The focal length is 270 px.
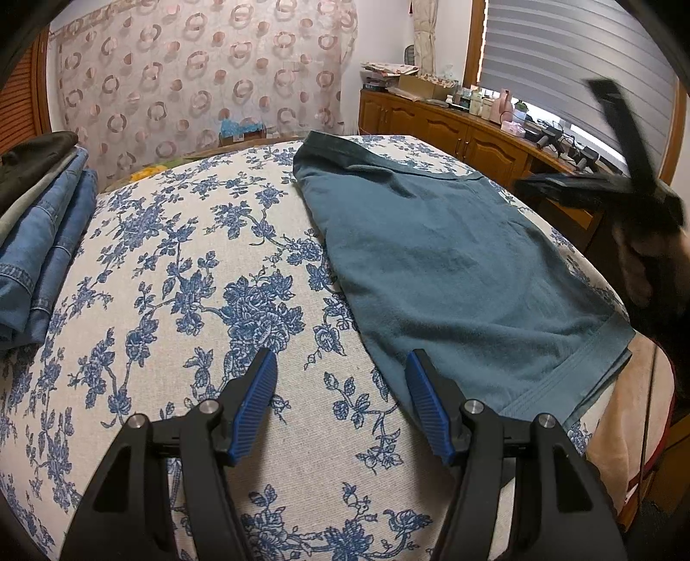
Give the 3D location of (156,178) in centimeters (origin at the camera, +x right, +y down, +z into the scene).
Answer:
(-24.9, -14.4, 26.9)

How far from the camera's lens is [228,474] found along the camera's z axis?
85 mm

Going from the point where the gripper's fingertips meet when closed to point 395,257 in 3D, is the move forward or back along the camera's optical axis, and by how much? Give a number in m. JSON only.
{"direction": "forward", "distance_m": 0.030}

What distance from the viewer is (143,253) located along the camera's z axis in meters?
0.17

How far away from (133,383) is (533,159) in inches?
55.50

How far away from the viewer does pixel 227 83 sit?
52.27 inches

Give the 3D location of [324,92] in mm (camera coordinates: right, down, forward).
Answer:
(-145, -1490, 1643)

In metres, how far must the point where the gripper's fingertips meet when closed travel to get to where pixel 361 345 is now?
0.01

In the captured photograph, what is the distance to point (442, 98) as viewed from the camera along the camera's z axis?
133.6 cm

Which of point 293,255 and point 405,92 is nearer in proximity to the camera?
point 293,255

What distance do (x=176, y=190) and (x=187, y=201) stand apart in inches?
1.63

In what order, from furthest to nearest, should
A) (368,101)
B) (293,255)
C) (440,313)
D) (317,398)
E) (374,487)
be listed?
(368,101) > (293,255) > (440,313) > (317,398) > (374,487)

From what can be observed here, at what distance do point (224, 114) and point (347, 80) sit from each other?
3.308ft

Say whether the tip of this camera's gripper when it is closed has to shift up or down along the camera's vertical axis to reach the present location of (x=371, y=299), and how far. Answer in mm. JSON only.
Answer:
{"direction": "up", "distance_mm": 27}

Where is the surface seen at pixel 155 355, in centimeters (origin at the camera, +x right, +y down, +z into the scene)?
(-10.5, 3.9, 11.7)

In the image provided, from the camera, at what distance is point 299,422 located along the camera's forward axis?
0.10 m

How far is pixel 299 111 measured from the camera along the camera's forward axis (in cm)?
169.9

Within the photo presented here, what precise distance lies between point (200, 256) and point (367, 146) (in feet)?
0.96

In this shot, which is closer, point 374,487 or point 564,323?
point 374,487

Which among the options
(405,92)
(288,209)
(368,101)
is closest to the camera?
(288,209)

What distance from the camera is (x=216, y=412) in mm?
69

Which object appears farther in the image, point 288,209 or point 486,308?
point 288,209

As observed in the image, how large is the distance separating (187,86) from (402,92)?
1503mm

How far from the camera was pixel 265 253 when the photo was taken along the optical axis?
17.8cm

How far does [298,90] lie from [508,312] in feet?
6.89

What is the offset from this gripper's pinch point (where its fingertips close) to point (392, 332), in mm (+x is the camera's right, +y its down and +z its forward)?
(25, -11, 1)

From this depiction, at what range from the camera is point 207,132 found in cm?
151.2
